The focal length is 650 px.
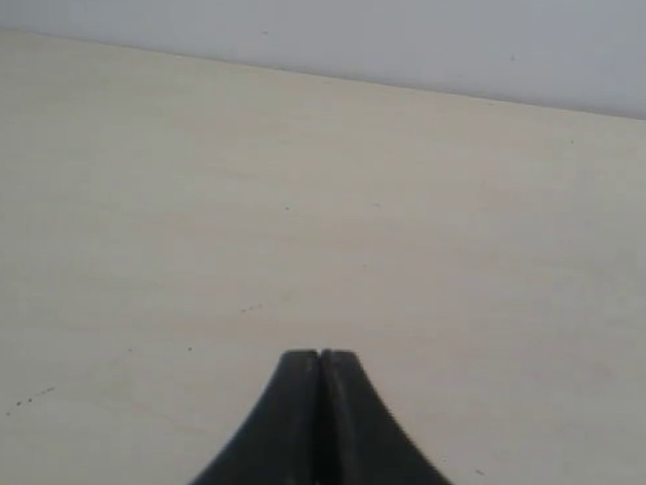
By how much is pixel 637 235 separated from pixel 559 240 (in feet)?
0.227

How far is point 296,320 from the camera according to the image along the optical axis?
0.373m

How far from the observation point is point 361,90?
2.102 ft

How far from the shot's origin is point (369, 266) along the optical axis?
1.383ft

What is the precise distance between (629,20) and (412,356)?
1.522ft

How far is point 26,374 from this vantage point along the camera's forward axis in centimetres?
31.9

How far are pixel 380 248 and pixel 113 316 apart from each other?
17.8 centimetres

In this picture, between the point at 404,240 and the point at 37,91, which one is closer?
the point at 404,240

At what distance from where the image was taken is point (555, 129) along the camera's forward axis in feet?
2.070

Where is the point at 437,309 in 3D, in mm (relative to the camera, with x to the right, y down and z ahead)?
(70, 41, 398)

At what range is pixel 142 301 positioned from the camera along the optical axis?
0.369 metres

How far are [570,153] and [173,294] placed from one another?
39.7cm

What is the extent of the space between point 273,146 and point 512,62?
29.1 cm

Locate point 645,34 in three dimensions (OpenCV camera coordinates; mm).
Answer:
(320, -206, 647)

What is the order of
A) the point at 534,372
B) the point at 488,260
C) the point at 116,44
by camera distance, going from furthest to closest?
the point at 116,44 > the point at 488,260 > the point at 534,372

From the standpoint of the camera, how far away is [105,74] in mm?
588

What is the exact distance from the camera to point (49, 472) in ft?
0.926

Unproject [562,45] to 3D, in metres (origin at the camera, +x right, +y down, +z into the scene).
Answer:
(0.240, -0.198, 0.652)

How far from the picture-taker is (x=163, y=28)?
632 millimetres

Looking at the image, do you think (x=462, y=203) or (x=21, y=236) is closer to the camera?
(x=21, y=236)

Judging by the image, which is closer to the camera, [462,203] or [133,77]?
[462,203]

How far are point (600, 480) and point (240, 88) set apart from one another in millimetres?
438

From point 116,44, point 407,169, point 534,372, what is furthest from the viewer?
point 116,44
